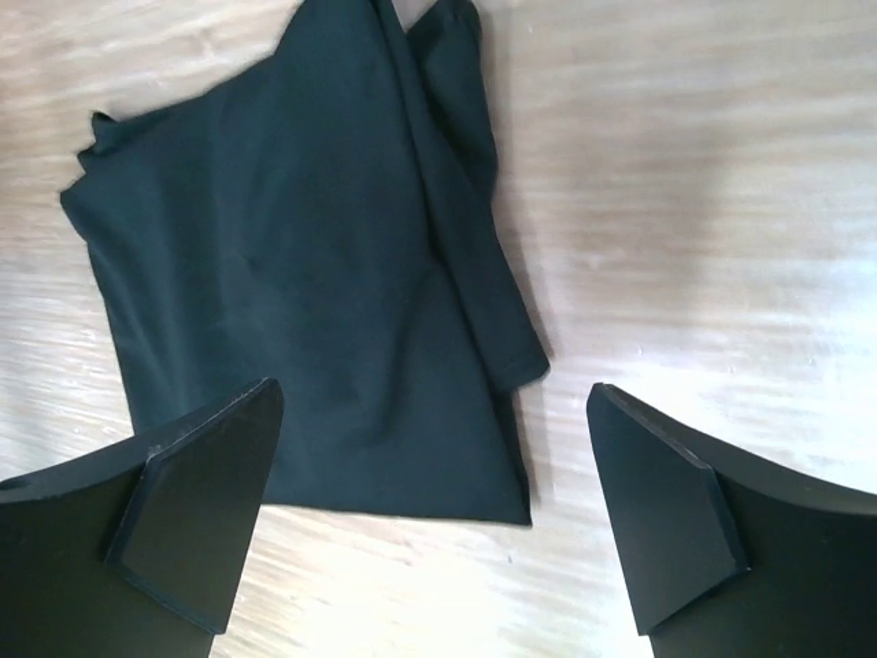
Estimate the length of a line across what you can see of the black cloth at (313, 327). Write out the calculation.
Real size ≈ 21.2 cm
Endpoints: (260, 62), (350, 510)
Size in the image = √((350 − 260)² + (510 − 62)²) = 457 px
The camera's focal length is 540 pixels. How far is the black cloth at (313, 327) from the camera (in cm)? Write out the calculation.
Depth = focal length × real size ÷ size in the image = 540 × 21.2 ÷ 457 = 25.1 cm
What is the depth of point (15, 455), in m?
0.487
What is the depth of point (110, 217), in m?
0.294
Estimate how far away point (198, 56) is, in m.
0.259
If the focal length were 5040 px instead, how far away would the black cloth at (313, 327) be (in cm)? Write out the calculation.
Depth = focal length × real size ÷ size in the image = 5040 × 21.2 ÷ 457 = 233.8 cm
